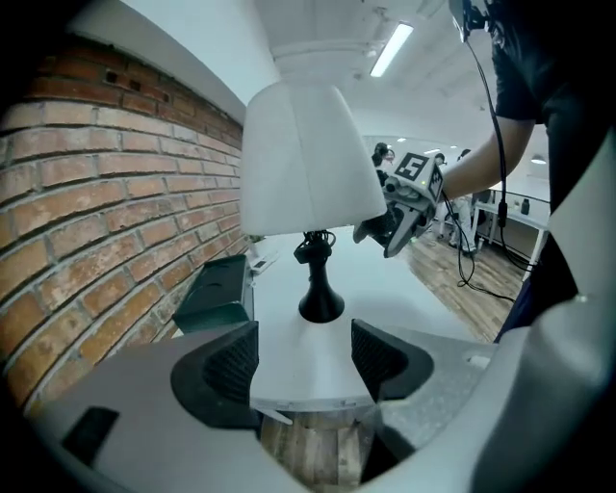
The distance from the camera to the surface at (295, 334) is 9.7 inches.
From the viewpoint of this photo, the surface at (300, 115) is 4.5 inches away.
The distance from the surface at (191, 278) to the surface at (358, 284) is 18.8 inches.
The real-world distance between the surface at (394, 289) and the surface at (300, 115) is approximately 14.7 inches.
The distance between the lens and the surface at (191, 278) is 14.3 inches.
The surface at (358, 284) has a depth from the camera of 14.0 inches.
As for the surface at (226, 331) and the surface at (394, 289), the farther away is the surface at (394, 289).
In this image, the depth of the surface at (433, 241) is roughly 89.0 inches.
